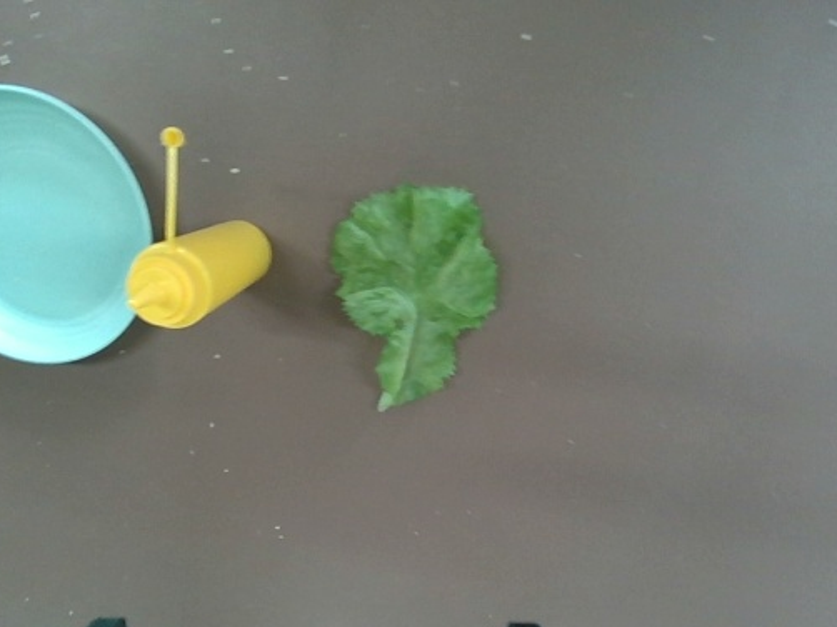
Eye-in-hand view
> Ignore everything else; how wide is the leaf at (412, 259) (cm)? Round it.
11 cm.
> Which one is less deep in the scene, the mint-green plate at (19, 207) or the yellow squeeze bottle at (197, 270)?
The yellow squeeze bottle.
